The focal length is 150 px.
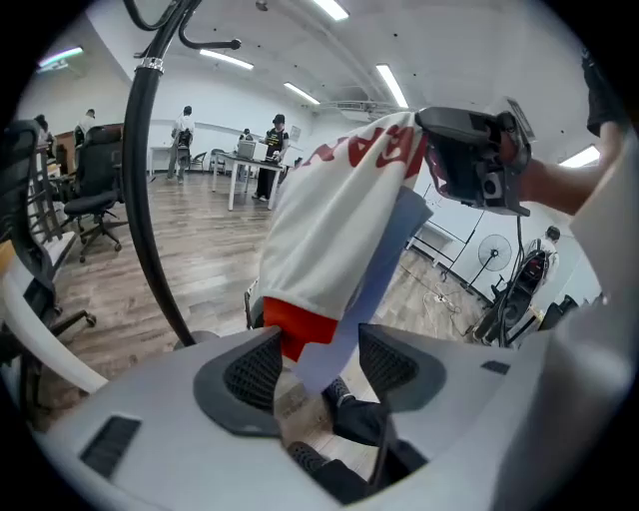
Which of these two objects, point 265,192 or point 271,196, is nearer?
point 271,196

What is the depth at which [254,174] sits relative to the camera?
14.371 ft

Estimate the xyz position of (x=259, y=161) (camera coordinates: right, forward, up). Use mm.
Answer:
(-905, 1933, 1405)

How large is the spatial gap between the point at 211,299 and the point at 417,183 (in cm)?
454.9

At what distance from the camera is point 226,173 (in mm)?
3939

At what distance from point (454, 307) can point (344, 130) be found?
554.7 cm

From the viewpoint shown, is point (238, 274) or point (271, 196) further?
point (271, 196)

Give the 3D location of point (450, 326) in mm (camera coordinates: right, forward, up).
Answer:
(1529, 1334, -838)

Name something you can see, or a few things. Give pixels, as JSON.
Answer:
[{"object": "garment", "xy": [334, 225]}]

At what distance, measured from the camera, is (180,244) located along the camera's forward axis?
1.077 metres

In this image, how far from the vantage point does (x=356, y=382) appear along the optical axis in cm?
69.3

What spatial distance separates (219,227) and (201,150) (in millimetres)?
3814

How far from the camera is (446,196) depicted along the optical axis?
16.0cm

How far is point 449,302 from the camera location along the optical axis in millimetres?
1799

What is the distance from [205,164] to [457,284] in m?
7.288

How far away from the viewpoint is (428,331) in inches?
46.79

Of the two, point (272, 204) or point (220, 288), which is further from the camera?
point (272, 204)

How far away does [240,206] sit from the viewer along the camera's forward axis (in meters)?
2.234
